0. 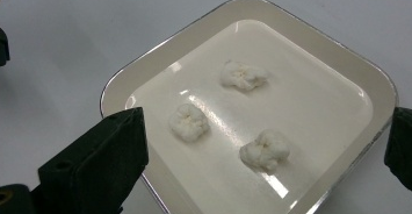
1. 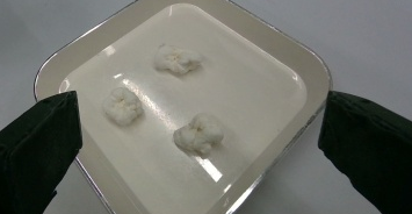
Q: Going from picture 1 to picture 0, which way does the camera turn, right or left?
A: left
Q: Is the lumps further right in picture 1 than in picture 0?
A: no
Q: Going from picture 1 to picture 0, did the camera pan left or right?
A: left
